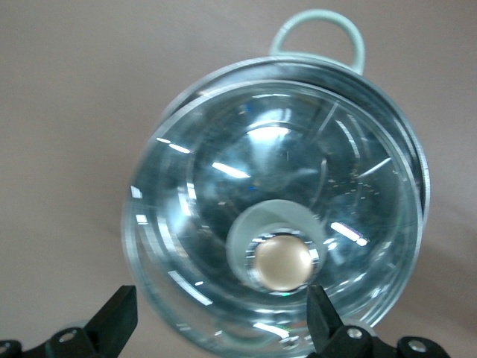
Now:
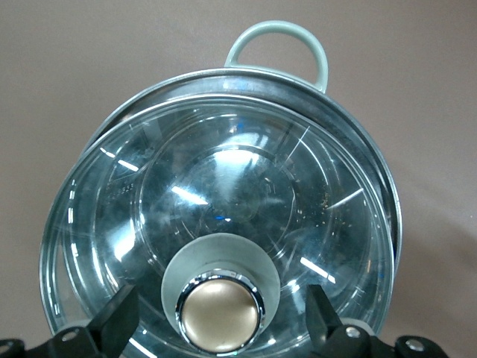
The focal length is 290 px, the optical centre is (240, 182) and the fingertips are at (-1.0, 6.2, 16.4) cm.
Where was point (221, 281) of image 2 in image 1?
[282, 237]
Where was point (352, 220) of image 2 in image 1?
[381, 187]
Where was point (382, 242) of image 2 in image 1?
[410, 207]
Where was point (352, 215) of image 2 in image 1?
[380, 183]
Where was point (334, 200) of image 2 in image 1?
[363, 169]
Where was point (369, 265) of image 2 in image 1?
[397, 227]
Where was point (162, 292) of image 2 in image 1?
[233, 250]
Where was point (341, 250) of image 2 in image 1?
[370, 214]
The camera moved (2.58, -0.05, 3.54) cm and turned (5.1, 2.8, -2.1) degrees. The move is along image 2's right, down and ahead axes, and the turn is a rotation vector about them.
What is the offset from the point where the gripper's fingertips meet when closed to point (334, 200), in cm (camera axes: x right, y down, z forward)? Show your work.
Match in image 1: (363, 169)
Lens distortion: small, but the point shifts too little to triangulate reliably
Depth by eye: about 16.9 cm
Right of the camera = (x - centre x) * depth / focal length = (334 - 240) * 16.9 / 290 = 5.5 cm
Down from the camera = (y - centre y) * depth / focal length = (200 - 182) * 16.9 / 290 = 1.0 cm
From the fingertips = (right, down, depth) - fingertips = (5.5, 1.0, 16.9) - (-1.0, 6.2, 16.4) = (6.5, -5.2, 0.5) cm
Between the fingers? no
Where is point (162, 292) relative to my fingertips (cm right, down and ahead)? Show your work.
Match in image 1: (233, 250)
Lens distortion: small
Without the rotation = (233, 250) rotated by (-5.1, -2.8, 2.1) degrees = (215, 278)
Shift in x = 215 - 162 = 53 px
Pixels from centre = 215 - 240 = -25 px
Depth = (focal length * move right - pixels from centre * move ahead) / shift = (290 * 2.58 - (-25) * 3.54) / 53 = (748.2 - (-88.5)) / 53 = 836.7 / 53 = 15.8 cm
Right of the camera = (x - centre x) * depth / focal length = (162 - 240) * 15.8 / 290 = -4.2 cm
Down from the camera = (y - centre y) * depth / focal length = (292 - 182) * 15.8 / 290 = 6.0 cm
From the fingertips = (right, down, depth) - fingertips = (-4.2, 6.0, 15.8) - (-1.0, 6.2, 16.4) = (-3.2, -0.2, -0.6) cm
Between the fingers? maybe
